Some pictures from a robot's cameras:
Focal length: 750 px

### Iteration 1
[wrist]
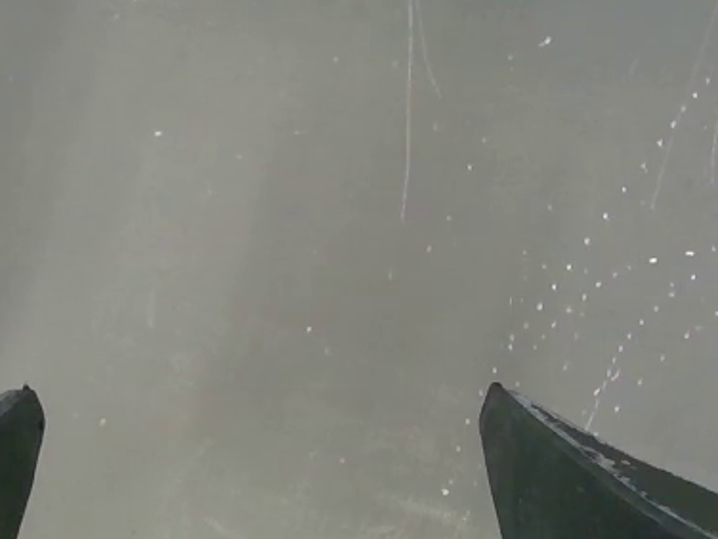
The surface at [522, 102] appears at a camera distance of 0.408 metres.
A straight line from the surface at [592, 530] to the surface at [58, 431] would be 0.411 metres long.
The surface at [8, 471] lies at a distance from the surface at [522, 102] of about 0.343 metres.
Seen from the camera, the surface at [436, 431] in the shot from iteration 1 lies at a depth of 0.379 metres.

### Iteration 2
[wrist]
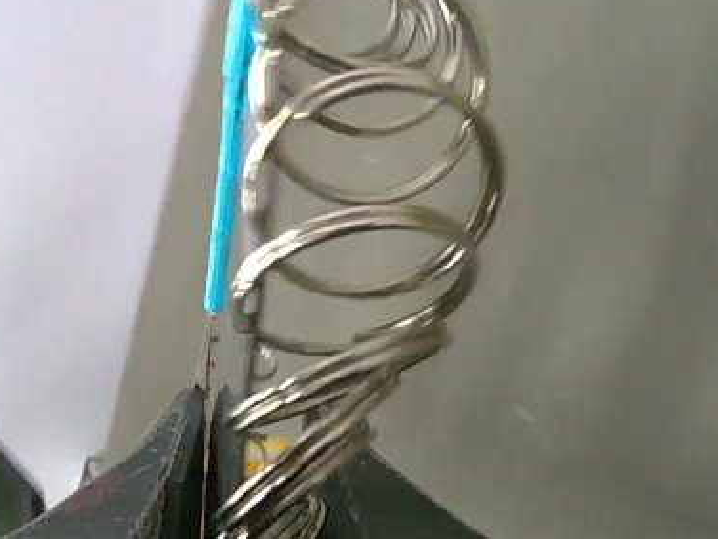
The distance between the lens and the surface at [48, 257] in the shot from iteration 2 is 0.714 metres.

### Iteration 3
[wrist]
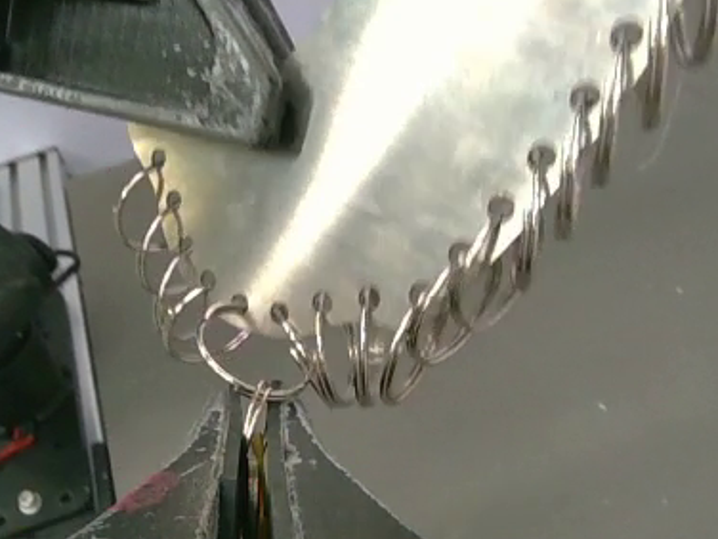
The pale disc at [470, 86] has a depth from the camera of 0.127 metres.

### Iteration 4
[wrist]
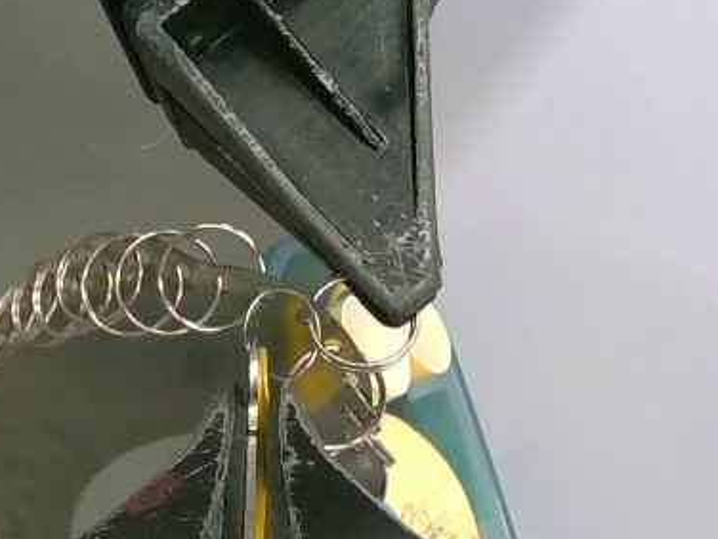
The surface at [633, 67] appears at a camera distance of 0.723 metres.
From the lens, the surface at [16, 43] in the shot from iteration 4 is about 0.578 metres away.

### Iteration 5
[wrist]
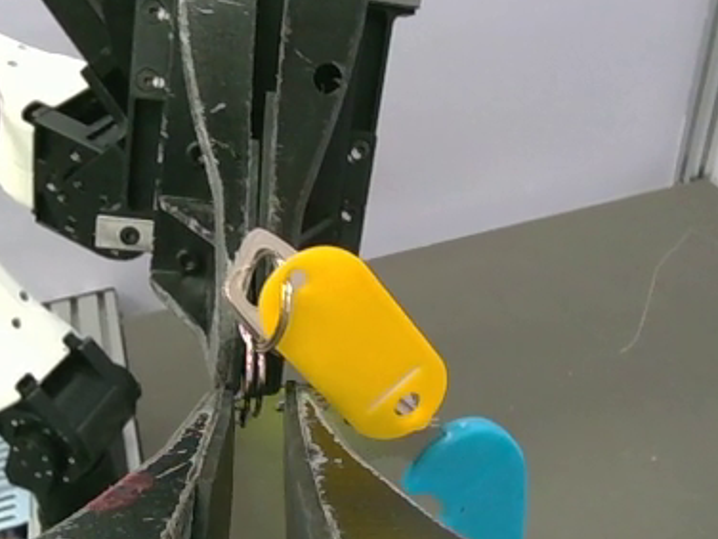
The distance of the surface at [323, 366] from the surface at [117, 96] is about 0.202 metres.
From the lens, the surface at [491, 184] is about 0.897 metres away.
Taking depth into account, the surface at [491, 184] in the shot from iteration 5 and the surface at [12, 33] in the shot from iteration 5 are 0.538 metres apart.
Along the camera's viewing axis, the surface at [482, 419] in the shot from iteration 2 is 0.260 metres out.
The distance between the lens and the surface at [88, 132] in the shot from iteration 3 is 0.710 metres.
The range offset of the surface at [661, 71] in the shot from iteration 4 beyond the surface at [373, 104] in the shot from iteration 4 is 0.542 metres.
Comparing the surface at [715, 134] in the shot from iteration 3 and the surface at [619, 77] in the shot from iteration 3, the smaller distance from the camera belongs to the surface at [619, 77] in the shot from iteration 3.
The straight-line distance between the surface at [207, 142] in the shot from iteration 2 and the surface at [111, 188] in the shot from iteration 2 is 0.142 metres.
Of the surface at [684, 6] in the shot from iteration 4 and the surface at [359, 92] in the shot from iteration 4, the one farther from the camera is the surface at [684, 6] in the shot from iteration 4.
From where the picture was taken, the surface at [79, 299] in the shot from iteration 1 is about 0.463 metres away.
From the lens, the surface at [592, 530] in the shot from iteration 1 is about 0.102 metres away.
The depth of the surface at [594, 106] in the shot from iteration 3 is 0.121 metres.
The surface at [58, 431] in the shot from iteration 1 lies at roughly 0.445 metres from the camera.
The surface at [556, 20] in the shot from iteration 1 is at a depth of 0.414 metres.
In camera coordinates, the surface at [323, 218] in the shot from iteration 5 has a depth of 0.211 metres.
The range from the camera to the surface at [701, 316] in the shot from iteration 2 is 0.200 metres.
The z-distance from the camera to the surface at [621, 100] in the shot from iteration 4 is 0.726 metres.
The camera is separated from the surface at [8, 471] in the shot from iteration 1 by 0.123 metres.
